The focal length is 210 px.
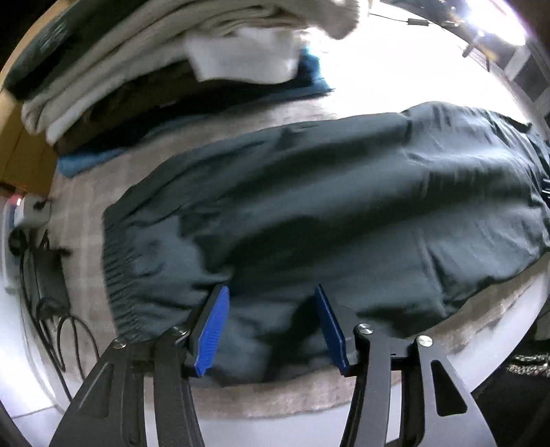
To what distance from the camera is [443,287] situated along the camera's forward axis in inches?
4.13

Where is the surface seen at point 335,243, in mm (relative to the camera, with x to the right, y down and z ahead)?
(35, 8, 116)

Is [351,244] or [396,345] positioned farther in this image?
[351,244]

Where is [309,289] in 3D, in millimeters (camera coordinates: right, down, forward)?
(21, 34, 117)

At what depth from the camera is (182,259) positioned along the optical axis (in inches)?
4.59

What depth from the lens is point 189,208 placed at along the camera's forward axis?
0.12m

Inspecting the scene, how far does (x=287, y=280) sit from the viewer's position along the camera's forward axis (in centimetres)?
11.7

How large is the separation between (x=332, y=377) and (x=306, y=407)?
3.3 cm

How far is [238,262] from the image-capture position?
11.7 centimetres

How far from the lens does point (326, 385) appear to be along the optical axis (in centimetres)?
11.6

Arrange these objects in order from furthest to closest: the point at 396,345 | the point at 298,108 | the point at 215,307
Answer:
the point at 298,108
the point at 215,307
the point at 396,345

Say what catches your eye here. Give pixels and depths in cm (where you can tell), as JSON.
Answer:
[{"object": "beige checked cloth", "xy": [82, 199]}, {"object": "dark grey-green garment", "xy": [309, 192], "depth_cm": 11.8}, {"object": "small white box", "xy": [34, 209]}]

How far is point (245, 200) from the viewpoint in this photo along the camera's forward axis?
12.3 centimetres

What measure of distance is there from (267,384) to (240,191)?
0.13 meters

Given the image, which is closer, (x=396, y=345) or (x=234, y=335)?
(x=396, y=345)

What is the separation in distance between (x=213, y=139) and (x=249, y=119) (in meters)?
0.03

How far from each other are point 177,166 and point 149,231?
47mm

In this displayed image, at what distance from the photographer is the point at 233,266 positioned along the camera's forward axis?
0.384 feet
